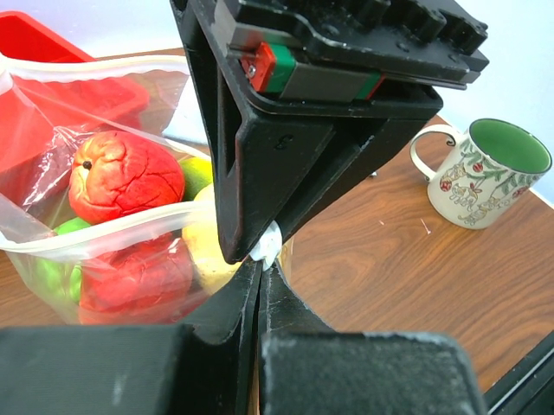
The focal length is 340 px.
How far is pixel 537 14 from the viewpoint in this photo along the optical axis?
50.4 cm

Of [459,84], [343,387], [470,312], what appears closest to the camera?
[343,387]

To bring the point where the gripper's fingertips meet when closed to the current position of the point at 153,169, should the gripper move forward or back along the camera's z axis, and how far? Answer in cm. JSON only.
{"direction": "forward", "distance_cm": 6.1}

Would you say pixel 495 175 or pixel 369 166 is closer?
pixel 369 166

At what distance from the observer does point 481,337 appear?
0.361m

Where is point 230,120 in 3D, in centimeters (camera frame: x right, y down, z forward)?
(-1.6, -2.7, 10.1)

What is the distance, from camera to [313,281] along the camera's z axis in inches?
14.66

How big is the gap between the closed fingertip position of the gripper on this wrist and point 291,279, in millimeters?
228

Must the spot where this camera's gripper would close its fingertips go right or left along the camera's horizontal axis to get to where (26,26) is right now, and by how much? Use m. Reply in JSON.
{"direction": "left", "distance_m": 0.356}

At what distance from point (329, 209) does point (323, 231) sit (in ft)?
0.122

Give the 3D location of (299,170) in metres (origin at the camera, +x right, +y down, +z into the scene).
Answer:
(0.005, -0.011, 0.092)

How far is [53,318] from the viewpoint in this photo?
0.307 metres

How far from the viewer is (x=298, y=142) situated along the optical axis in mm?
80

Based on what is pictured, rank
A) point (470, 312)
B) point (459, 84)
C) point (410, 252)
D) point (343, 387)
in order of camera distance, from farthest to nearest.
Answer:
point (410, 252), point (470, 312), point (459, 84), point (343, 387)

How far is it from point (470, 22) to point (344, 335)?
3.58 inches

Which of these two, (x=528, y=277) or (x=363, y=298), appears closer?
(x=363, y=298)

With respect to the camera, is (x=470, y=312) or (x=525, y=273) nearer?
(x=470, y=312)

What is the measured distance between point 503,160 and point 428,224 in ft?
0.402

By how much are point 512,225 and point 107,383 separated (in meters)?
0.565

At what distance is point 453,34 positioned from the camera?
8.6 centimetres

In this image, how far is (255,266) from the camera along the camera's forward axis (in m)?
0.127

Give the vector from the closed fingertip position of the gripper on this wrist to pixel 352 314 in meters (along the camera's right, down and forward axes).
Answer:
(0.082, 0.085, 0.207)

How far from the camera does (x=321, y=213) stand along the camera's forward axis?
436 millimetres

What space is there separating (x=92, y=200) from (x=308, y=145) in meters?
0.165

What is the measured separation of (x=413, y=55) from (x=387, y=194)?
0.420 m

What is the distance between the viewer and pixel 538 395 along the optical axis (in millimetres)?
327

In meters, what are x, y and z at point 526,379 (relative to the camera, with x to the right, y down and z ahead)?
(0.247, 0.171, 0.337)
